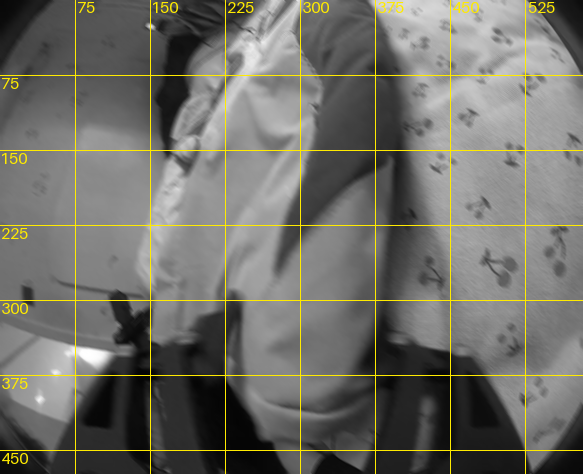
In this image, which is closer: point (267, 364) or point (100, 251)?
Point (267, 364).
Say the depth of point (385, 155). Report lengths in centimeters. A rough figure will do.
Depth: 9 cm.
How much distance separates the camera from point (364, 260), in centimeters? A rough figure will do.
I'd say 8 cm.
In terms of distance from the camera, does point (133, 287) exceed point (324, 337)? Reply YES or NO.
YES
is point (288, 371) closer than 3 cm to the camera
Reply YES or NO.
NO
